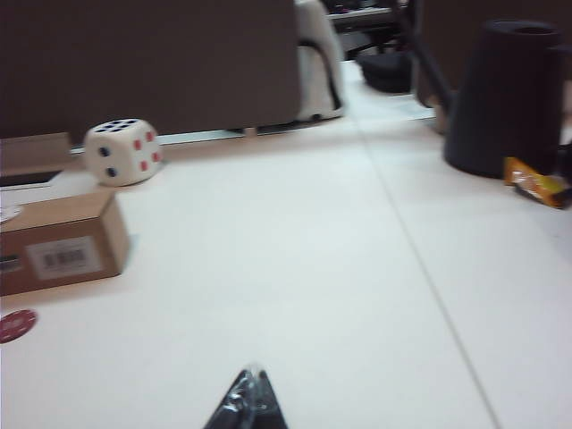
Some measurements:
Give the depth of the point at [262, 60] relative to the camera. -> The camera is 27.2in from the point at [262, 60].
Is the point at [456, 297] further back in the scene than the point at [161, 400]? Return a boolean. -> True
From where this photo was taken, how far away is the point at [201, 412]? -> Somewhere near 10.4in.
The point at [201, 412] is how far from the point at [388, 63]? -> ~34.1in
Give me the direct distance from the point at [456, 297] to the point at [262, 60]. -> roughly 20.5in
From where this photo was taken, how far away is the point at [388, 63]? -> Close to 36.8in.
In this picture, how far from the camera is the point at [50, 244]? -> Looks like 15.1in.
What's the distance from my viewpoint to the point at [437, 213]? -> Approximately 17.8in.
